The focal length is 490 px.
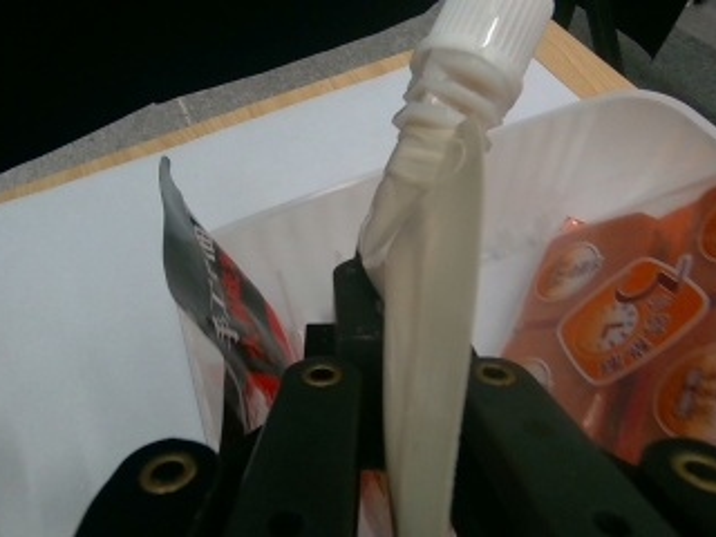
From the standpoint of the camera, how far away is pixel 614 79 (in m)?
0.40

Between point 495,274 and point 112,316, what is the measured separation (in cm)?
22.7

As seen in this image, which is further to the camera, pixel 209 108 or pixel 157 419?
pixel 209 108

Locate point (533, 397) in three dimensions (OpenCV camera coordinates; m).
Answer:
(0.025, 0.018, 0.071)

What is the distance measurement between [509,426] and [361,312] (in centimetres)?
3.3

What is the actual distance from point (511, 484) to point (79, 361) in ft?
0.91

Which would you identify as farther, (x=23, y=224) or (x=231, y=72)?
(x=231, y=72)

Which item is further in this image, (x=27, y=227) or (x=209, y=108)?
(x=209, y=108)

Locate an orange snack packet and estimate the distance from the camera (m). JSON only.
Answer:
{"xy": [667, 325], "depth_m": 0.170}

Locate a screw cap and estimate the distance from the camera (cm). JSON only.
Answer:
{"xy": [484, 25], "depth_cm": 7.7}

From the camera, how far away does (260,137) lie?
360mm

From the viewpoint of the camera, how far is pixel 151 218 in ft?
1.06

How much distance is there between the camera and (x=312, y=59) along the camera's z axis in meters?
1.26

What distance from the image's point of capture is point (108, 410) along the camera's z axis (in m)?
0.25

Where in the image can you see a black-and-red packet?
(220, 316)

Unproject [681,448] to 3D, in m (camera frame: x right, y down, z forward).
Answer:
(0.040, 0.022, 0.062)

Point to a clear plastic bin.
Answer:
(594, 144)

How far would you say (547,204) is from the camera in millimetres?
281

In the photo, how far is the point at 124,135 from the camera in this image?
1201 mm

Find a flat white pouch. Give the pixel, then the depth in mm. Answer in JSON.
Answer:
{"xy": [432, 303], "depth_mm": 69}

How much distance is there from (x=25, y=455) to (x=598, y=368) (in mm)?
275

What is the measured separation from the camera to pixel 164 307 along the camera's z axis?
11.21 inches
